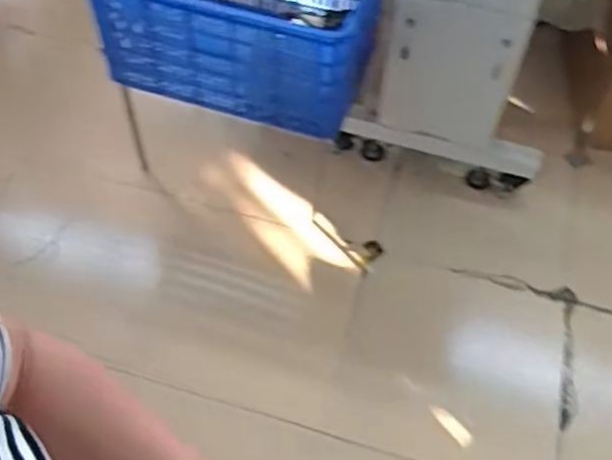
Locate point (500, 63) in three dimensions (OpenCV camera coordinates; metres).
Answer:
(0.453, -0.389, 1.558)

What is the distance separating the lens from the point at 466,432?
1445 mm

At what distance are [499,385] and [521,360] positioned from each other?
86mm

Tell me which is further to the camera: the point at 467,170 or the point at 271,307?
the point at 467,170

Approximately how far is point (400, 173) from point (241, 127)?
19.23 inches

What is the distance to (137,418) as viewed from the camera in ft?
1.400

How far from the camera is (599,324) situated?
5.329 feet

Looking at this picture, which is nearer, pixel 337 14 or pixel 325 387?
pixel 325 387

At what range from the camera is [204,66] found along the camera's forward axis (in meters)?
1.462

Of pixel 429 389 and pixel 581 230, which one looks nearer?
pixel 429 389

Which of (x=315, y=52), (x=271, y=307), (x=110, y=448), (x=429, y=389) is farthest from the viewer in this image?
(x=271, y=307)

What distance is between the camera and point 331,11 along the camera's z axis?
169.0 cm

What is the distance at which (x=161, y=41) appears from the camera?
4.746ft

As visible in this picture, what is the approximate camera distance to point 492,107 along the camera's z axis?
1.658 m

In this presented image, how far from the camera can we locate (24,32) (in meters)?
2.209

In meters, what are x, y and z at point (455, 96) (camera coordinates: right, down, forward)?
(0.377, -0.338, 1.688)

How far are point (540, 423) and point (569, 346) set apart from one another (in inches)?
8.11

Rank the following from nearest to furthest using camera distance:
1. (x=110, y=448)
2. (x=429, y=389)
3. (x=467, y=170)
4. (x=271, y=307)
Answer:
1. (x=110, y=448)
2. (x=429, y=389)
3. (x=271, y=307)
4. (x=467, y=170)

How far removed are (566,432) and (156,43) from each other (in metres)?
1.228

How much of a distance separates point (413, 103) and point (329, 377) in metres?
0.737

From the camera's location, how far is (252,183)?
1797 millimetres

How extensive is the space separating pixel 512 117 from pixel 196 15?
1092mm

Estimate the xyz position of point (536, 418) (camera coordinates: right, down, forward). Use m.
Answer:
(0.505, 0.412, 1.488)
